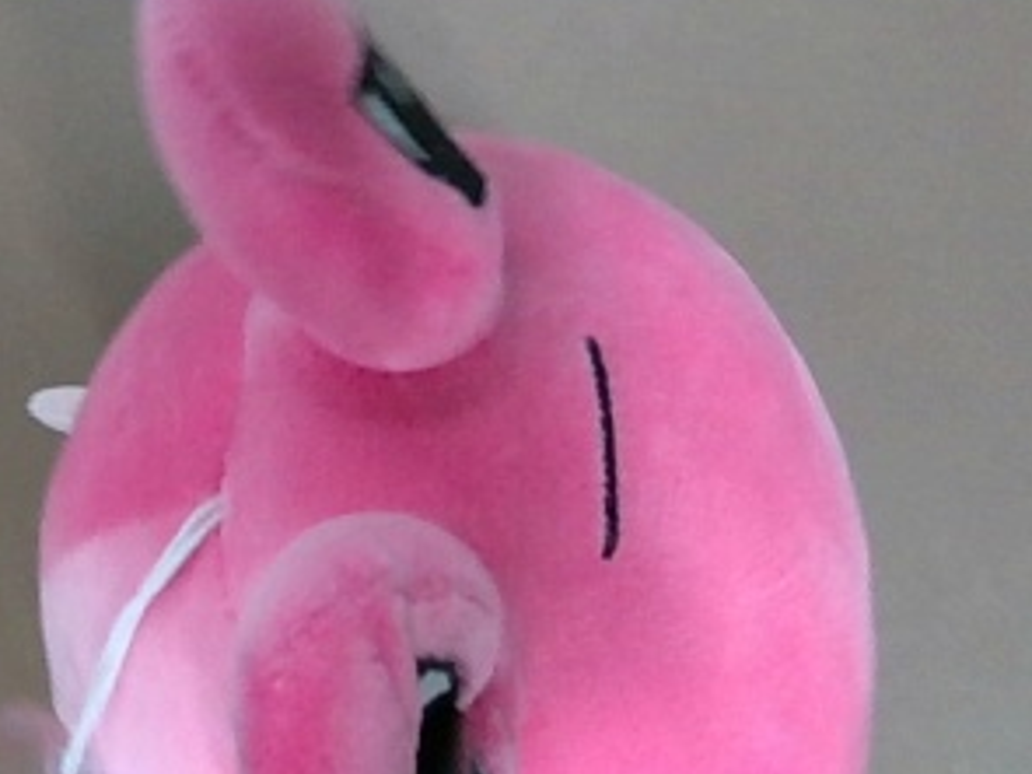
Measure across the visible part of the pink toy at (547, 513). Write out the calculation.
True size ≈ 12.0 cm
Edge pixels: (47, 513), (855, 513)
Size in the image = 855 − 47 = 808 px
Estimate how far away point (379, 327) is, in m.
0.16
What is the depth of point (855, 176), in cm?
54.0
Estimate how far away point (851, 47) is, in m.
0.55
